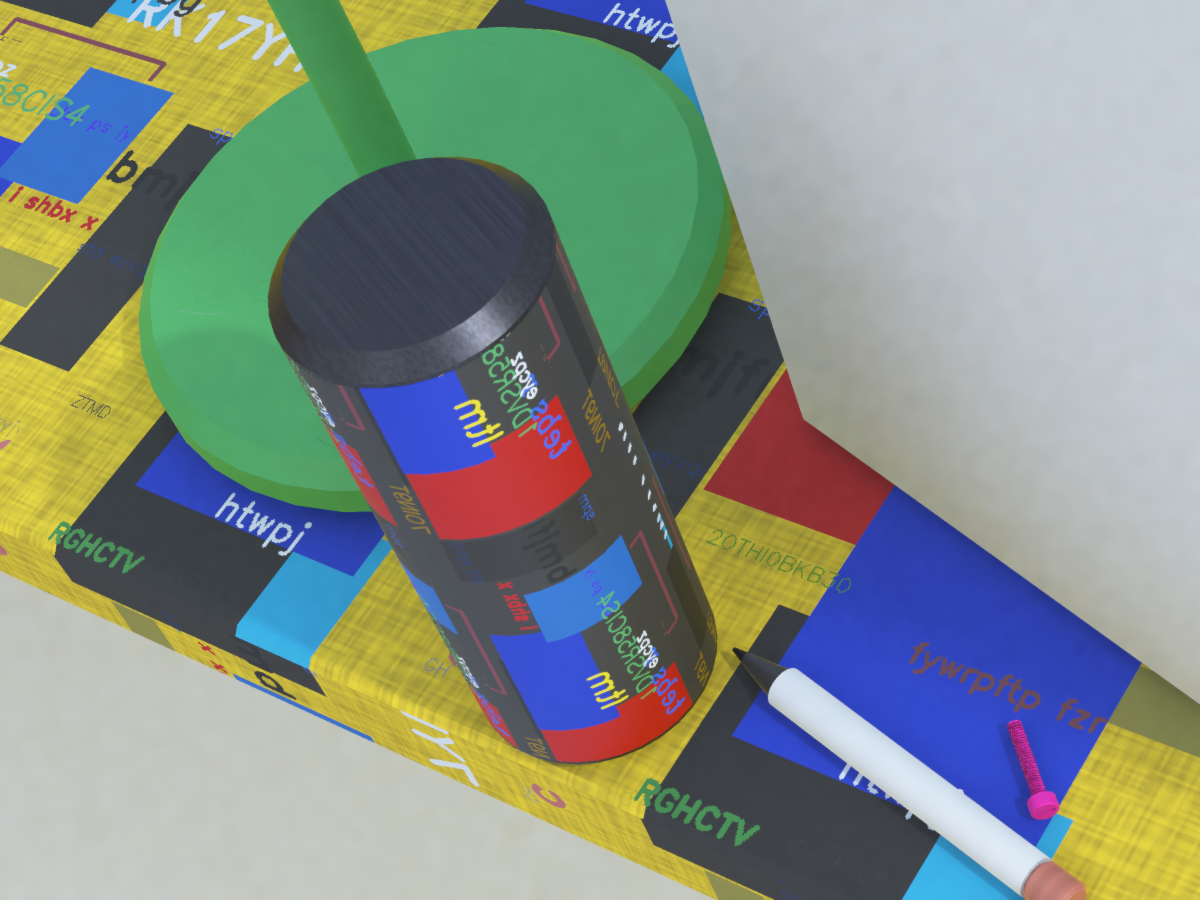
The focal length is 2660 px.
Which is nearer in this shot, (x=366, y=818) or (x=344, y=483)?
(x=344, y=483)

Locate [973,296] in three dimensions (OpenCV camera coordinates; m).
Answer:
(0.067, -0.027, 0.475)

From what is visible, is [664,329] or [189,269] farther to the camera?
[189,269]

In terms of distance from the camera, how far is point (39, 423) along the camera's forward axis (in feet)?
2.154

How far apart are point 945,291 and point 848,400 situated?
0.080 m

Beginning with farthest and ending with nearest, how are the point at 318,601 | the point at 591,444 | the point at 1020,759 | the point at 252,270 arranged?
the point at 252,270 > the point at 318,601 > the point at 1020,759 > the point at 591,444

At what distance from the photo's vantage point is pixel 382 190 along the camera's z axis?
477 mm

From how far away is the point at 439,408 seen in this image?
45.8 cm

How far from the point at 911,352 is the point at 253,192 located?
21.2 cm

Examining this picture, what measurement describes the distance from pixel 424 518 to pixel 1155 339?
0.449 ft

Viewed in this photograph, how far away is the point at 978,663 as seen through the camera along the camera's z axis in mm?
542

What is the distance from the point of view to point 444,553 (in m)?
0.493

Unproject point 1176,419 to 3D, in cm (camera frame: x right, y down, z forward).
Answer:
(9.6, -0.5, 44.4)

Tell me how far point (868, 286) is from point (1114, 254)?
0.305 ft

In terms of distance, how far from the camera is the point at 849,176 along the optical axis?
0.482m

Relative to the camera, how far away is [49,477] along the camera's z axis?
0.644 m

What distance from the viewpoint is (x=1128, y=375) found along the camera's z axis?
447mm
